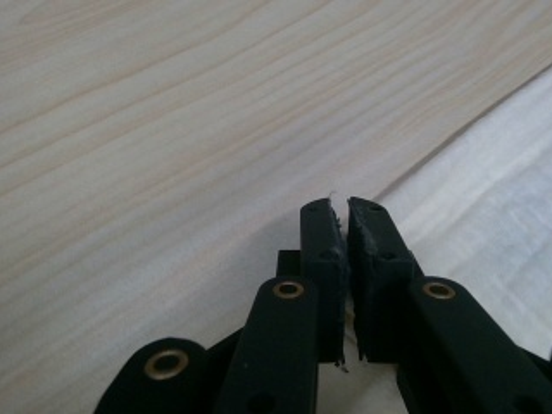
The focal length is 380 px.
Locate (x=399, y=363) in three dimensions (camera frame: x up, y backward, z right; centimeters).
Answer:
(-3.3, -7.7, 2.6)

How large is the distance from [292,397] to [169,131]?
11.1 centimetres

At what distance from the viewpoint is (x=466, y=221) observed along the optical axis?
0.12 metres

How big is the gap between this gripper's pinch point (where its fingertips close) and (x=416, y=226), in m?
0.03

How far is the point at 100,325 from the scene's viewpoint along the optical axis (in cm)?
11.2

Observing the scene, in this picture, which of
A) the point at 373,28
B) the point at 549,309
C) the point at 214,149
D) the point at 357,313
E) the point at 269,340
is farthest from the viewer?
the point at 373,28

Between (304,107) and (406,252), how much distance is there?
81 mm

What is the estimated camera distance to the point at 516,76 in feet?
0.46

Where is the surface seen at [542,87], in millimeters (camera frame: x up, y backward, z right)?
(47, -138, 105)

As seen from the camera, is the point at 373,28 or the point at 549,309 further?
the point at 373,28

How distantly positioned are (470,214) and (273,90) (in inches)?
3.30

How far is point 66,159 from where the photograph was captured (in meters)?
0.14

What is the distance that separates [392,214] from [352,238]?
1.38 inches

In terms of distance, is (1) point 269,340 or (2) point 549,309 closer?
(1) point 269,340

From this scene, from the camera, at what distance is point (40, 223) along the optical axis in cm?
12.6

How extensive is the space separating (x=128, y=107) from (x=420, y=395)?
0.13 meters

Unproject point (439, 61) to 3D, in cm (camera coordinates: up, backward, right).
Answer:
(5.9, -14.6, 6.6)

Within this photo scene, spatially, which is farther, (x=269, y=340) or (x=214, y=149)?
(x=214, y=149)

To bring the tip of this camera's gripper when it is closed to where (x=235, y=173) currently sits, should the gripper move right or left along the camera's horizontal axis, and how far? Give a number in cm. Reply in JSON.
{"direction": "left", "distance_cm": 3.3}

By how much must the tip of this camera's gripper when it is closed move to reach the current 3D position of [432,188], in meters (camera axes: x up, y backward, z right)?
(0.014, -0.011, 0.034)

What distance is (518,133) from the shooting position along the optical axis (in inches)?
5.12

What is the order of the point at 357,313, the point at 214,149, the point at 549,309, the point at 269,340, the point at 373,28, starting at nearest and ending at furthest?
the point at 269,340 < the point at 357,313 < the point at 549,309 < the point at 214,149 < the point at 373,28

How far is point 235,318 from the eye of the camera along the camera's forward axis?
110 millimetres

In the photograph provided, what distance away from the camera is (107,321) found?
0.11 metres

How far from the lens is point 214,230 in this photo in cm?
12.1

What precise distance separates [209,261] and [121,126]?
6.2 centimetres

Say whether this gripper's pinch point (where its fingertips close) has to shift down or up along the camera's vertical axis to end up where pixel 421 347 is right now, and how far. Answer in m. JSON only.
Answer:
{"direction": "down", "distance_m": 0.017}
